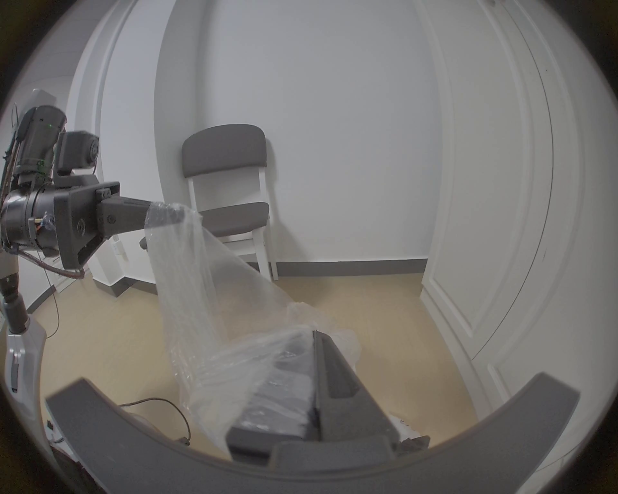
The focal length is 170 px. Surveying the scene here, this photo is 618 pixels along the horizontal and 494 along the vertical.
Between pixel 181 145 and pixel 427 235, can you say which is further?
pixel 427 235

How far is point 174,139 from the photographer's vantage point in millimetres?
515

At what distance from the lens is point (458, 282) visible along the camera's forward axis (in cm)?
40.7

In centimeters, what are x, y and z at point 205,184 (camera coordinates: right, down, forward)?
(-53.9, -33.6, 74.5)

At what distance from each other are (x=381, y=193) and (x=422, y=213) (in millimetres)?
246

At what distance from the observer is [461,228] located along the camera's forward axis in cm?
39.2

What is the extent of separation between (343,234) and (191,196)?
0.744 metres

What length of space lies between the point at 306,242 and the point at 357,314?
425 mm

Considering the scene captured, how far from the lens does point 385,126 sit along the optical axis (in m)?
0.581

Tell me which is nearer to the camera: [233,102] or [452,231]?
[452,231]

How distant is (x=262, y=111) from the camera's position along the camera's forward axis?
59.8 centimetres

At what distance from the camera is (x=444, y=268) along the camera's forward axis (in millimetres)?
485

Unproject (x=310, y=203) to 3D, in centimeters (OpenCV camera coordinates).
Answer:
(0.8, -21.0, 76.5)

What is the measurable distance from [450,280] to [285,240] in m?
0.741

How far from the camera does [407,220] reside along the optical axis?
2.448ft

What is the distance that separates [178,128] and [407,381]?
4.261ft

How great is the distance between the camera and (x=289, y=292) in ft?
2.630

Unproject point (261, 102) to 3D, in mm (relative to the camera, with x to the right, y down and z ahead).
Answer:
(-215, -658, 581)

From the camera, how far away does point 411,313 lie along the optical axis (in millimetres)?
604

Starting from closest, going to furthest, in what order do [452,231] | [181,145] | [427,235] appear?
[452,231] → [181,145] → [427,235]

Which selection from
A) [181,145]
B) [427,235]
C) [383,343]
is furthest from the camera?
[427,235]

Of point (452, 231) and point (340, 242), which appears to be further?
point (340, 242)

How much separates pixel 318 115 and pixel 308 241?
0.594 meters
